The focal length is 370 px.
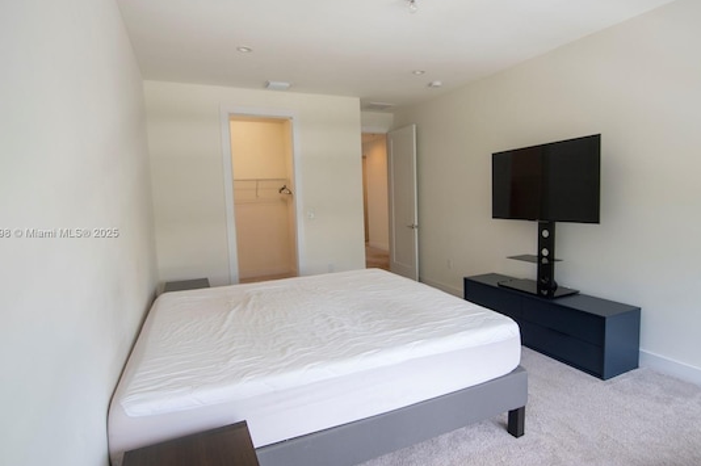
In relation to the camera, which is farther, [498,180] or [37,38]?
[498,180]

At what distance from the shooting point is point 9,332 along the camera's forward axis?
2.44 feet

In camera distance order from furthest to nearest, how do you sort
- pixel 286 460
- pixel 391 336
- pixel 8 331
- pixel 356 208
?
1. pixel 356 208
2. pixel 391 336
3. pixel 286 460
4. pixel 8 331

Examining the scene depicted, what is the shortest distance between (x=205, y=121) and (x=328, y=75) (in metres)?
1.50

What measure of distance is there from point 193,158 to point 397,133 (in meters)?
2.85

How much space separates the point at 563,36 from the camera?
116 inches

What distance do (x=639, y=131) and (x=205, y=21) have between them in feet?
10.8

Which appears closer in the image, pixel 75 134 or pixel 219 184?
pixel 75 134

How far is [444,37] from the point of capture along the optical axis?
2923 mm

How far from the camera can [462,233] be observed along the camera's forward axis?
178 inches

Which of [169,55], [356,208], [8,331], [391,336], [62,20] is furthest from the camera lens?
[356,208]

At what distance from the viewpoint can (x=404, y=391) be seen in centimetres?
168

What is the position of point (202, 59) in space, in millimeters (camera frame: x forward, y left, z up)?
(3365, 1313, 1556)

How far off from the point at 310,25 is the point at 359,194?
2552 mm

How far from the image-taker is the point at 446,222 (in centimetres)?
482

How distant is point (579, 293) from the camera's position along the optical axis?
3.12 m

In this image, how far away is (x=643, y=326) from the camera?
2701 mm

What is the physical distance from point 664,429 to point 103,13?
372cm

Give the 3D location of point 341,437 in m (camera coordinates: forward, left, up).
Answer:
(1.56, 0.03, -0.87)

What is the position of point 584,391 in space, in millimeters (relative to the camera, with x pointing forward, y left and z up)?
(2395, -1599, -1080)

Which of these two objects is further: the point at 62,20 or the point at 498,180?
the point at 498,180

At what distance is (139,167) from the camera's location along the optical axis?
10.1 feet

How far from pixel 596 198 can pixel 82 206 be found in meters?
3.08
